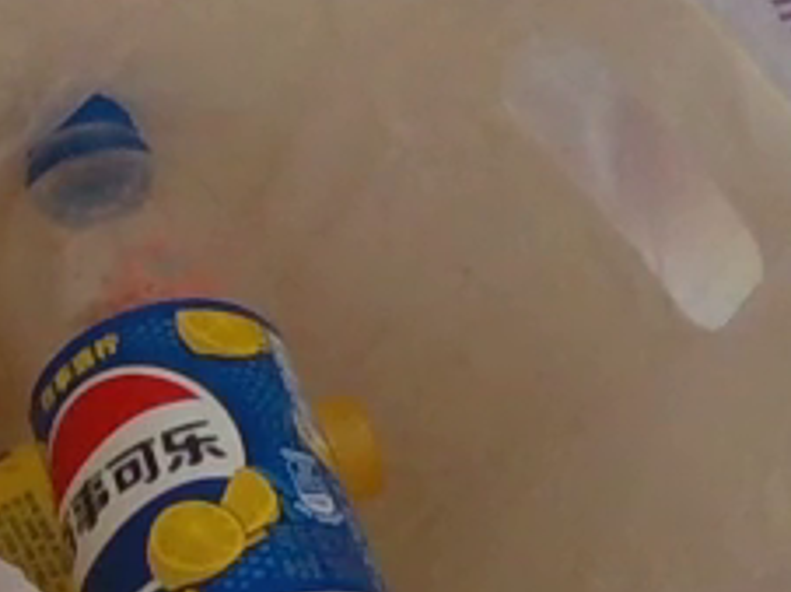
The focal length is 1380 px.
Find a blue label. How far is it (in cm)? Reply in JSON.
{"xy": [197, 488], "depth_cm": 25.6}
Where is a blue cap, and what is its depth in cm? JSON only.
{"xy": [103, 127], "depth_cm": 35.0}
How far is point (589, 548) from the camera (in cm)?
35.0
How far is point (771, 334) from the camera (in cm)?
31.6
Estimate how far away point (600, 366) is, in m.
0.355
